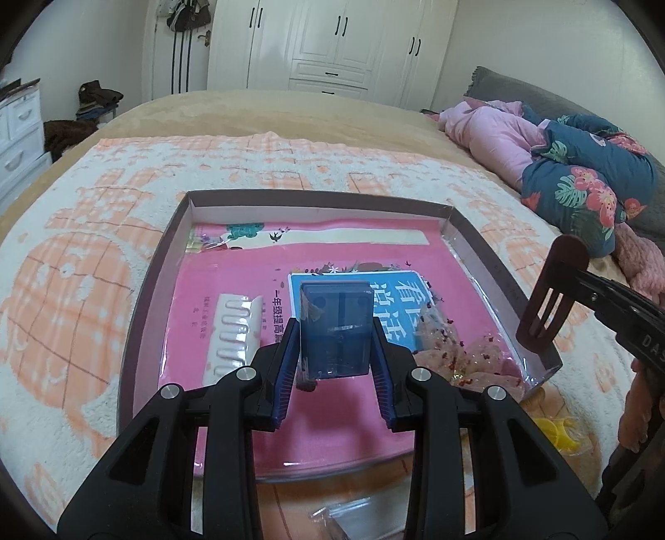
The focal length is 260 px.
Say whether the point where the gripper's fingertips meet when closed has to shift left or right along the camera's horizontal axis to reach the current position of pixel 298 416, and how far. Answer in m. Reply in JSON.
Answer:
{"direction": "left", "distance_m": 0.019}

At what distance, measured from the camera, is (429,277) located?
0.778 ft

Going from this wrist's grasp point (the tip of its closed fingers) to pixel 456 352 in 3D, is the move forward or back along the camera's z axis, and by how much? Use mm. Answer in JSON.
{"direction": "forward", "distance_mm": 19}

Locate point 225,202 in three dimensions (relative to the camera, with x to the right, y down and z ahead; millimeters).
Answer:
(-102, -60, 225)

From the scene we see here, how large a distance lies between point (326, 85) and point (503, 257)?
248.2cm

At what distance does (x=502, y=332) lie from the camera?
202 millimetres

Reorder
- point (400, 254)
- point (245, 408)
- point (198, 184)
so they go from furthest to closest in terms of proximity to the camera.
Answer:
point (198, 184) → point (400, 254) → point (245, 408)

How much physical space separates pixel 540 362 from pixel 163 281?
1.030 ft

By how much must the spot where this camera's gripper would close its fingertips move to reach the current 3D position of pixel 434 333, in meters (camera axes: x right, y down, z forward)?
(0.071, 0.013, 0.033)

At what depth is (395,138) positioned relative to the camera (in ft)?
2.201

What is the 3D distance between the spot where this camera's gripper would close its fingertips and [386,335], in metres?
0.065

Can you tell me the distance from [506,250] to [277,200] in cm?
31.8

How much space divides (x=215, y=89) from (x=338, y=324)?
263.2cm

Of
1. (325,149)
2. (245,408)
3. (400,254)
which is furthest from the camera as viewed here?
(325,149)

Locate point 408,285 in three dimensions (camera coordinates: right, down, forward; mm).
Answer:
(68, 19, 220)

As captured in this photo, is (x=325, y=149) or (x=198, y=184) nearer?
(x=198, y=184)

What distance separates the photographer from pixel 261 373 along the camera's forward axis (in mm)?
79

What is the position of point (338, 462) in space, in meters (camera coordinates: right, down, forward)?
(0.004, 0.110, 0.111)

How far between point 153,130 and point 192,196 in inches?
18.57

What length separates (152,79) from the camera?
181.5 centimetres

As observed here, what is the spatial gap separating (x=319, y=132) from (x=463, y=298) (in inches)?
19.61

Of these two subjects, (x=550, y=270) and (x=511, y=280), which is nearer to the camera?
(x=550, y=270)

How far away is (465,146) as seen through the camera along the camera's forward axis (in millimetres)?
841

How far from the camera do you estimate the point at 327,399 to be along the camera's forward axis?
14.0 centimetres

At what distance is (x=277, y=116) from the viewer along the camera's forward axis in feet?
2.079

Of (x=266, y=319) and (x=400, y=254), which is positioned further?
(x=400, y=254)

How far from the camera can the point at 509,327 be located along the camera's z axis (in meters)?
0.200
